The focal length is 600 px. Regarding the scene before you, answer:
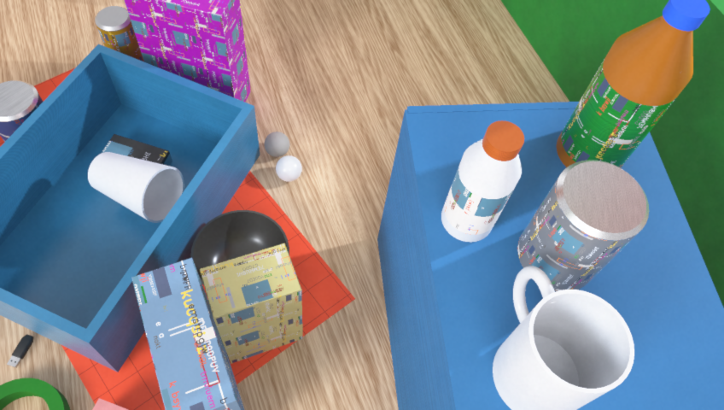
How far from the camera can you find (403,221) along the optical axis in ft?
2.23

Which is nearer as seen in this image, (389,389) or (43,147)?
(389,389)

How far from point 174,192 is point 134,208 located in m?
0.07

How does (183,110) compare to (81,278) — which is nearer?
(81,278)

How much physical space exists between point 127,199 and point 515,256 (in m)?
0.51

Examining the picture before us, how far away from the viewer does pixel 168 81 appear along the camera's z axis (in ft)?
2.87

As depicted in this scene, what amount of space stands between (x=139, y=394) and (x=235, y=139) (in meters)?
0.35

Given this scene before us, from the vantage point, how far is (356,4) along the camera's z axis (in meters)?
1.16

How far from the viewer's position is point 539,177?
0.61 meters

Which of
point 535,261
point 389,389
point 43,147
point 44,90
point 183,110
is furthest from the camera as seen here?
point 44,90

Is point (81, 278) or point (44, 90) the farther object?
point (44, 90)

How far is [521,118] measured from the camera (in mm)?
650

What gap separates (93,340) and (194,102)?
375mm

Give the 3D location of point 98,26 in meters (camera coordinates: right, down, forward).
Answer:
(-0.392, -0.266, 0.897)

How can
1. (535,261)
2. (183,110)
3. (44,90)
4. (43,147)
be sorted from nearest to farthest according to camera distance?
(535,261), (43,147), (183,110), (44,90)

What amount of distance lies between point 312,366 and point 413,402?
177 mm

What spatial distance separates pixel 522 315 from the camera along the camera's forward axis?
50.5cm

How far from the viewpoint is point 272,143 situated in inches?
36.62

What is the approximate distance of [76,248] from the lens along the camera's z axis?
85.1cm

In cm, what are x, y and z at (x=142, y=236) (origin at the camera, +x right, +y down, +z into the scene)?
(-31.7, 4.5, 86.9)

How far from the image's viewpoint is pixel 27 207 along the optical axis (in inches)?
34.16

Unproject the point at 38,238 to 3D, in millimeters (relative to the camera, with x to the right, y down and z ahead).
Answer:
(-458, 48, 854)

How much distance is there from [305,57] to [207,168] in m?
0.37
